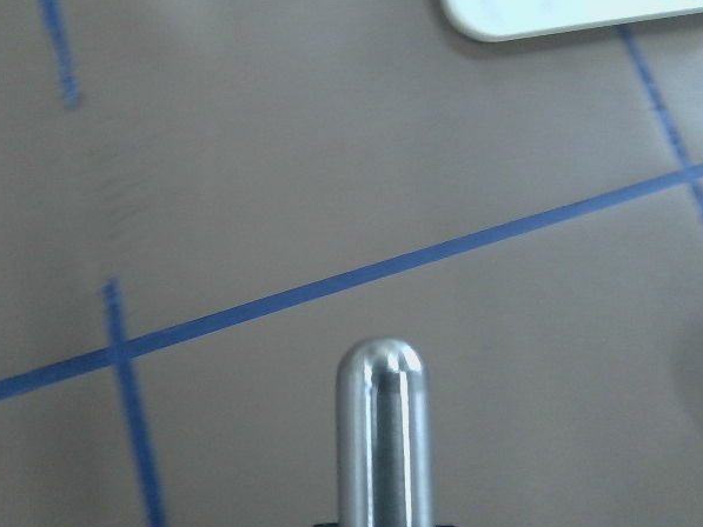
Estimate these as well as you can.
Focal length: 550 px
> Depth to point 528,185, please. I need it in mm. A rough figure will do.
413
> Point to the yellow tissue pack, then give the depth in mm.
Yellow tissue pack not found
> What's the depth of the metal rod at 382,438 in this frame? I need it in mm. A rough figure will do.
115
